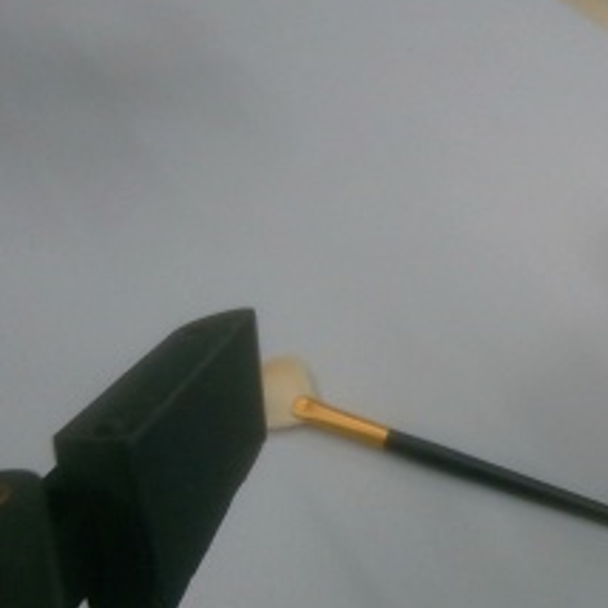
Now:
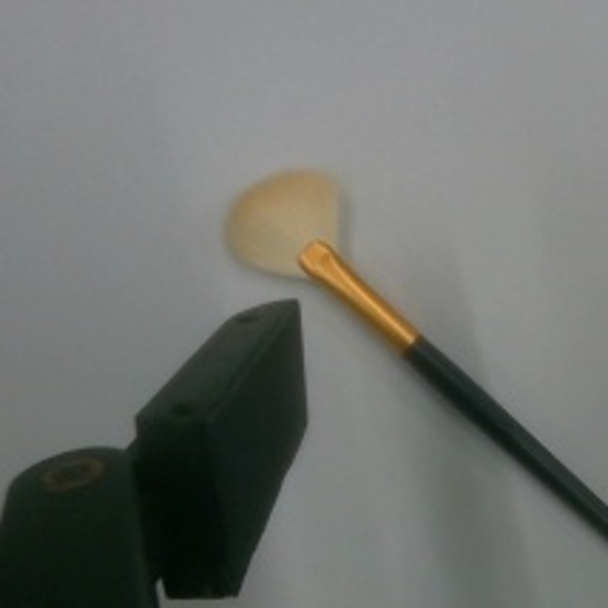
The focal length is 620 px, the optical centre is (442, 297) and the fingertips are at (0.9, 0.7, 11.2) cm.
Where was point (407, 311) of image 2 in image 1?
[379, 420]
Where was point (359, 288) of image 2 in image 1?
[338, 414]
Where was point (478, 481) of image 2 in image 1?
[465, 512]
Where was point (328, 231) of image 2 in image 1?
[304, 389]
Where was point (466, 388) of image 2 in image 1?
[438, 452]
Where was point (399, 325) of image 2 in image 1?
[373, 427]
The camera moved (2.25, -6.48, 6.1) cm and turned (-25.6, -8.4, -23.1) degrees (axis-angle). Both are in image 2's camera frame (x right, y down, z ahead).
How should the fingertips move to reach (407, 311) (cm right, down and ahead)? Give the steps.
In image 1: (379, 420)
Lens distortion: small
Without the rotation = (379, 420) rotated by (25.6, 8.4, 23.1) degrees = (482, 129)
Parallax in y = 129 - 311 = -182 px
Pixels from centre = 129 - 297 = -168 px
Depth = (focal length * move down - pixels from centre * move ahead) / parallax = (620 * (-6.48) - (-168) * 6.1) / (-182) = (-4017.6 - (-1024.8)) / (-182) = -2992.8 / (-182) = 16.4 cm
Right of the camera = (x - centre x) * depth / focal length = (407 - 442) * 16.4 / 620 = -0.9 cm
Down from the camera = (y - centre y) * depth / focal length = (311 - 297) * 16.4 / 620 = 0.4 cm
Offset = (right, down, depth) - fingertips = (-0.9, 0.4, 16.4) - (0.9, 0.7, 11.2) = (-1.8, -0.3, 5.2) cm
Between the fingers? no
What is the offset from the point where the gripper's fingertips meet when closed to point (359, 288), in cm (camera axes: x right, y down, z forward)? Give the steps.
In image 1: (338, 414)
Lens distortion: small
Without the rotation = (338, 414) rotated by (25.6, 8.4, 23.1) degrees = (446, 106)
Parallax in y = 106 - 288 = -182 px
Pixels from centre = 106 - 297 = -191 px
Depth = (focal length * move down - pixels from centre * move ahead) / parallax = (620 * (-6.48) - (-191) * 6.1) / (-182) = (-4017.6 - (-1165.1)) / (-182) = -2852.5 / (-182) = 15.7 cm
Right of the camera = (x - centre x) * depth / focal length = (359 - 442) * 15.7 / 620 = -2.1 cm
Down from the camera = (y - centre y) * depth / focal length = (288 - 297) * 15.7 / 620 = -0.2 cm
Offset = (right, down, depth) - fingertips = (-2.1, -0.2, 15.7) - (0.9, 0.7, 11.2) = (-3.0, -0.9, 4.5) cm
Between the fingers? no
